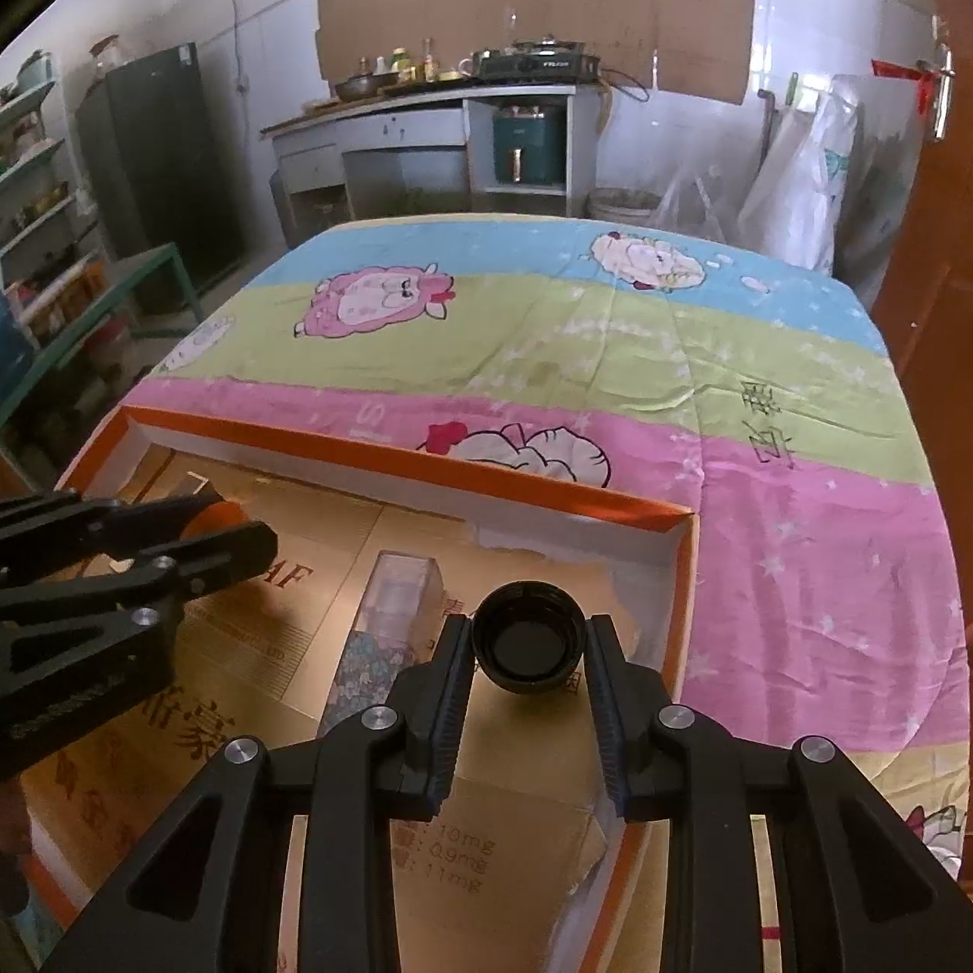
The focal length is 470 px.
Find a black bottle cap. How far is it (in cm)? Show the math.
Pixel: (528, 645)
Endpoints: (529, 581), (529, 694)
Span in the image = 694 - 581 = 113 px
Actual span ~ 3.0 cm
Distance from the camera = focal length * actual span / span in the image = 470 * 3.0 / 113 = 12.5 cm
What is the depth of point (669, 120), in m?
1.191
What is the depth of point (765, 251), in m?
0.940
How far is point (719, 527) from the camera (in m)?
0.170
